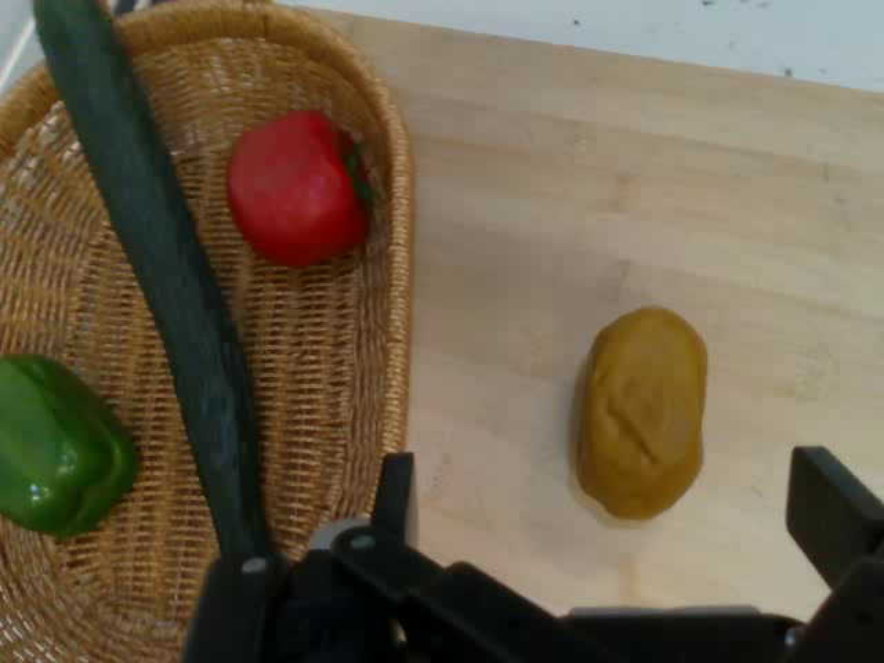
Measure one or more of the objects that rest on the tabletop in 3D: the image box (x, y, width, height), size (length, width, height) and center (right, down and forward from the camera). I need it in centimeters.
- yellow potato: [577, 308, 130, 211], [8.5, 4.7, 5.4], [8.7, 3.8, 36.0] cm

